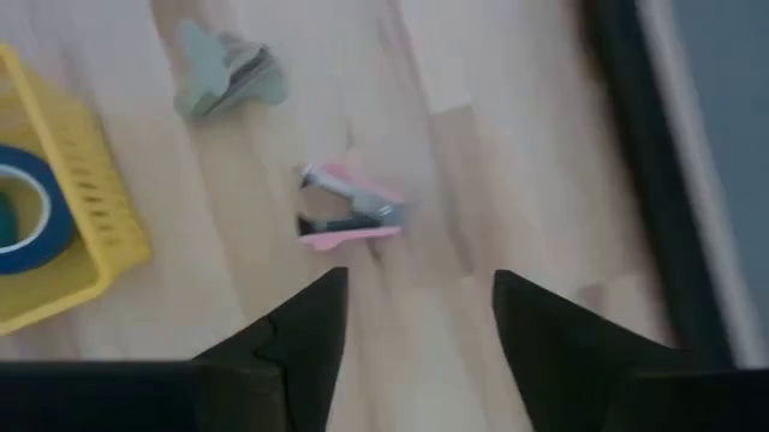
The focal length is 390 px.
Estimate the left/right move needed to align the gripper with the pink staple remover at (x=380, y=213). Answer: Left: 0.5 in
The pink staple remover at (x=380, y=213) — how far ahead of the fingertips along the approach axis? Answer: 3.8 in
